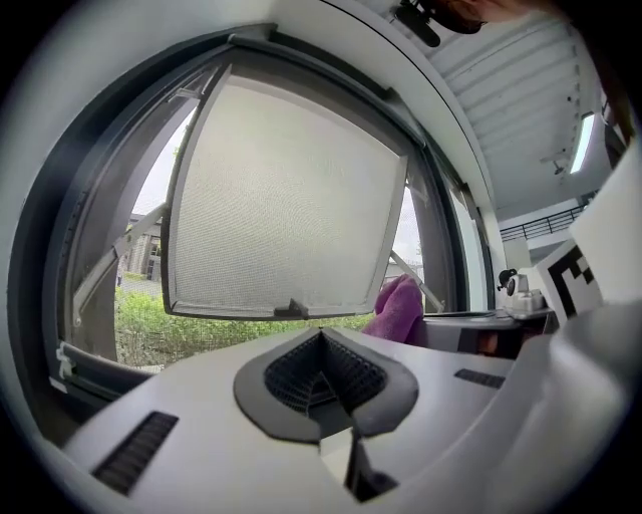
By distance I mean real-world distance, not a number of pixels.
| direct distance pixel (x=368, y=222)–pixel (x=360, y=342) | 53.2 centimetres |
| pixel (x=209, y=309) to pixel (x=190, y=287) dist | 8.3 centimetres |
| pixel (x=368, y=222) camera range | 55.8 centimetres |
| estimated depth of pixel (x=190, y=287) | 33.9 centimetres |
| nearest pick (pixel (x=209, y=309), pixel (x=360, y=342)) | Pixel (x=360, y=342) |
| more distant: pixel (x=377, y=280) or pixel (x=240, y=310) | Pixel (x=377, y=280) |
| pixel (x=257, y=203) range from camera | 38.7 centimetres |
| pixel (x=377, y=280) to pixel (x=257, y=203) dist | 53.8 centimetres |
